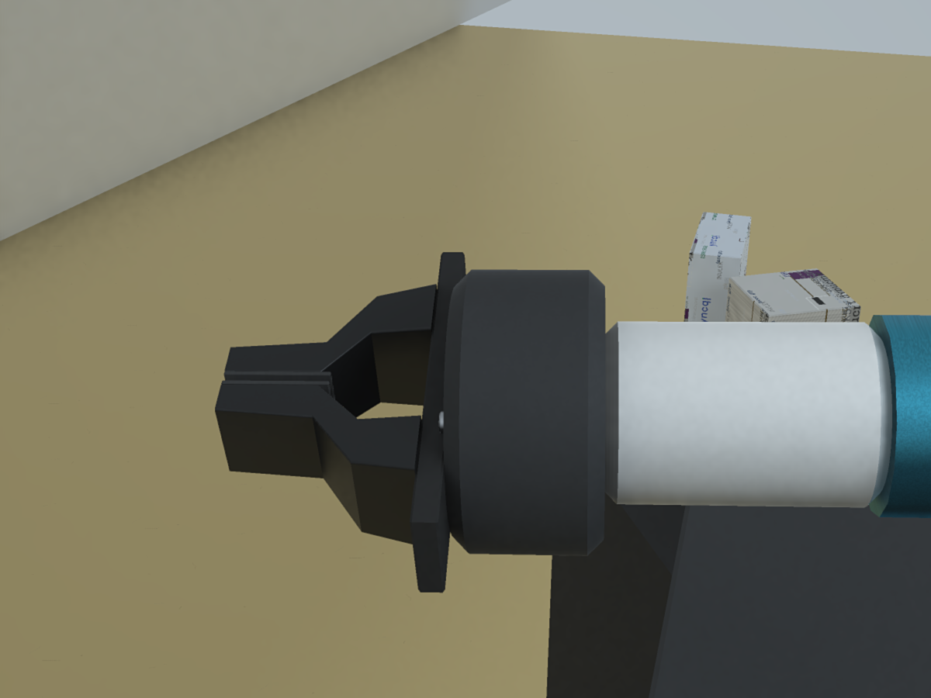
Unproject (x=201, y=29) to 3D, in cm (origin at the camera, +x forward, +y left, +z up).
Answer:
(359.2, 63.4, 76.6)

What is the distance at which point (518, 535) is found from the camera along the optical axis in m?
0.331

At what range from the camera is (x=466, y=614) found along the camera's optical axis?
2.004 metres

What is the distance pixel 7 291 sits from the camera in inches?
114.97

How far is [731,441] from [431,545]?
0.069 m

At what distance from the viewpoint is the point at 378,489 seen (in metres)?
0.330

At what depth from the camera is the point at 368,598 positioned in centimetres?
203.5

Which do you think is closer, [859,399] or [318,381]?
[859,399]

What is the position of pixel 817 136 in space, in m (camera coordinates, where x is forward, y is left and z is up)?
(3.796, -0.893, 0.540)

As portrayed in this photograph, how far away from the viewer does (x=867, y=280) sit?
2.995 metres

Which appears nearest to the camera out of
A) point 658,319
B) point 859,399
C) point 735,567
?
point 859,399

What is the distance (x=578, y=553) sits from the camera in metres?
0.340

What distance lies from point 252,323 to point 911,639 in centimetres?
234.8

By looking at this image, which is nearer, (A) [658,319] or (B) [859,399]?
(B) [859,399]

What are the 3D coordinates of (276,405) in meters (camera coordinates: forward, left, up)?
(0.342, 0.043, -0.013)

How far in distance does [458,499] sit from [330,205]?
3054 mm

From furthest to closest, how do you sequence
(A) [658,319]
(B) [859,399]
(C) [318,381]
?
(A) [658,319], (C) [318,381], (B) [859,399]

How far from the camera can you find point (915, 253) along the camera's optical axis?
3121 mm

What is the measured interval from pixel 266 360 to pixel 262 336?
2418 millimetres

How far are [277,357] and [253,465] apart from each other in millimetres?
26

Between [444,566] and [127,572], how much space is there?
6.028ft

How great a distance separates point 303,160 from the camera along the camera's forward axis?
11.838 ft
